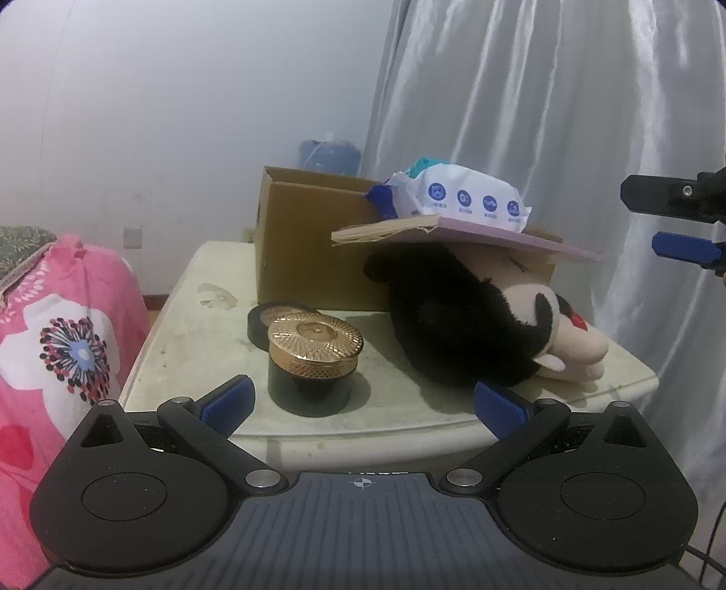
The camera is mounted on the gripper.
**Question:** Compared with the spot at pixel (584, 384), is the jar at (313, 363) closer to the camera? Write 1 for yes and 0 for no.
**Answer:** 1

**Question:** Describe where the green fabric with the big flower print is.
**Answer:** The fabric with the big flower print is pink, not green, and it is at the left side of the photo.

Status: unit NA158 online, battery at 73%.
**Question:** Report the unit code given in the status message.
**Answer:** The unit code is NA158.

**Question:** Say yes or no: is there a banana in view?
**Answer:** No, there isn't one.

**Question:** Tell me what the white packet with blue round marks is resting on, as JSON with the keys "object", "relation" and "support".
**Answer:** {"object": "white packet with blue round marks", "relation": "on", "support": "flat board"}

